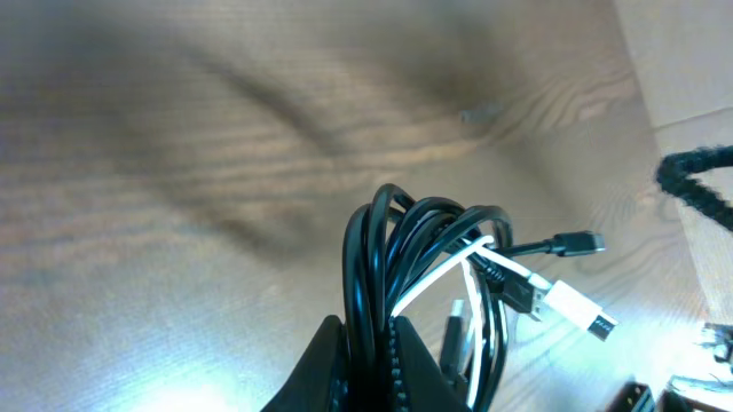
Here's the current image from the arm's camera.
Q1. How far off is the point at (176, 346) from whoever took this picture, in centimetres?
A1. approx. 23.6 cm

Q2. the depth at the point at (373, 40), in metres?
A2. approx. 0.366 m

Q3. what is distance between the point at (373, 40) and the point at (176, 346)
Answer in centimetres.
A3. approx. 31.1 cm

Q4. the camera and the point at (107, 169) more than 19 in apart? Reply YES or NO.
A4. NO

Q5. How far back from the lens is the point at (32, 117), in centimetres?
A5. approx. 21.4 cm

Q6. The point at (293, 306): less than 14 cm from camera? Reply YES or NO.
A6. NO

